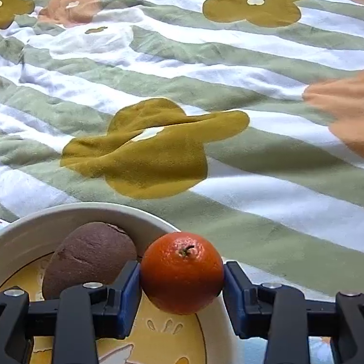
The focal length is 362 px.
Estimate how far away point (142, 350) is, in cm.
19.6
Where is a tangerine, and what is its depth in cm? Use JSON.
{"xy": [182, 273], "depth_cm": 12.8}
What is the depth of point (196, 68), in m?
0.70
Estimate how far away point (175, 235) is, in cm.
14.1
